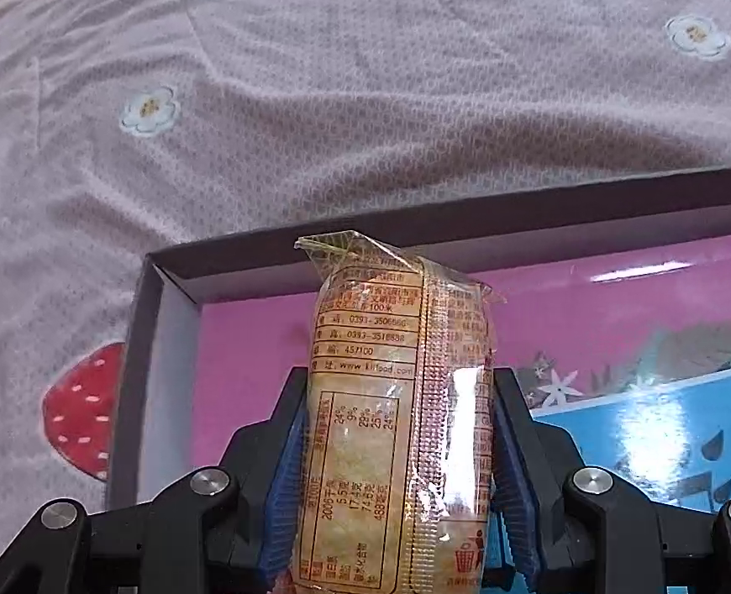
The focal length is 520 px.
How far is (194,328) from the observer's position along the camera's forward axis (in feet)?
0.555

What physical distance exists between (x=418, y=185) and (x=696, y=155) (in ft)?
0.350

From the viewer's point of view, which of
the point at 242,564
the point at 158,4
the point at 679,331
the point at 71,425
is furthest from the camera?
the point at 158,4

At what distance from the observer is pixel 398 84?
204 mm

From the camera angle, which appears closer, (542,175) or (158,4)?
(542,175)

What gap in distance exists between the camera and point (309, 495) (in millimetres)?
96

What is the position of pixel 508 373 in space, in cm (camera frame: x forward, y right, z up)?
(11.3, 3.2, -1.8)

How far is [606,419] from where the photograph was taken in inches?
5.28

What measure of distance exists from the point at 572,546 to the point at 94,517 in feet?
0.260

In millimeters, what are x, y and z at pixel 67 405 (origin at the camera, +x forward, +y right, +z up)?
(174, -115, -44)

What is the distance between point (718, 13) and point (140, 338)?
0.297 metres

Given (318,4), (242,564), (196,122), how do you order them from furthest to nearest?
(318,4) > (196,122) > (242,564)

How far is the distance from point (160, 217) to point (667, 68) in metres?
0.226

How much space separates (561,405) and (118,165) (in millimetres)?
213

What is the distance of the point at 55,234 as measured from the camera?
0.699 ft

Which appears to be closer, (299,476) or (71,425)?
(299,476)

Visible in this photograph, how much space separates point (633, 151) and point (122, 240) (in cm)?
20.5

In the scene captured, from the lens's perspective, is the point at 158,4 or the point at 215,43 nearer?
the point at 215,43

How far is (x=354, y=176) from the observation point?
184 mm

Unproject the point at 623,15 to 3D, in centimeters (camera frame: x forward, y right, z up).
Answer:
(20.1, 12.4, 13.4)

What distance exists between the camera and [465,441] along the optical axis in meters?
0.099

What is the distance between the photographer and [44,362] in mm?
183

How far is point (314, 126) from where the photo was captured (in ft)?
0.651
